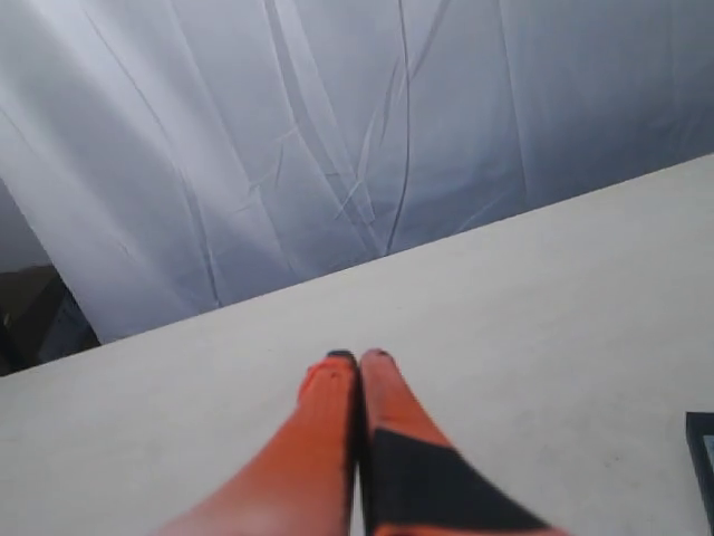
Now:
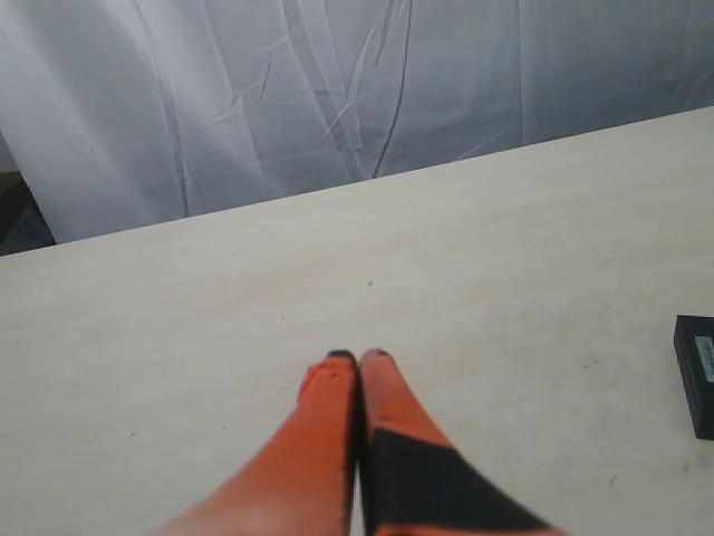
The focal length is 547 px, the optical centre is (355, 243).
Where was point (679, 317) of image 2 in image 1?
[689, 414]
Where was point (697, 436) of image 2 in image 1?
out of view
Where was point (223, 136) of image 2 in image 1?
[244, 223]
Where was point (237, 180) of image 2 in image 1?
[259, 261]
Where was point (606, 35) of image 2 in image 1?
[598, 93]
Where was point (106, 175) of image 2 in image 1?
[138, 271]
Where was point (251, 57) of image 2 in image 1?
[264, 150]
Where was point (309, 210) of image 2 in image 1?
[332, 296]
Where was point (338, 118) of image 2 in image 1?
[350, 197]
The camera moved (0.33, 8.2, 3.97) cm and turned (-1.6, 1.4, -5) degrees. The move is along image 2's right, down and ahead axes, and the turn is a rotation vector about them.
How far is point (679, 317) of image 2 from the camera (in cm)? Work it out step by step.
Same point in image 1: (689, 414)
Lens distortion: small
With the camera's turn undone = (689, 414) rotated by (1.6, -1.4, 5) degrees = (653, 422)
Parallax in y = 422 - 317 = 105 px
Pixels from centre = 422 - 243 = 179 px
Depth = (focal length * move down - pixels from centre * move ahead) / parallax = (547 * 8.2 - 179 * 3.97) / 105 = (4485.4 - 710.63) / 105 = 3774.77 / 105 = 36.0 cm
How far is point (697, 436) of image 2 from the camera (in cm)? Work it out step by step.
Same point in image 1: out of view, so can't triangulate
Estimated depth ≈ 31.0 cm
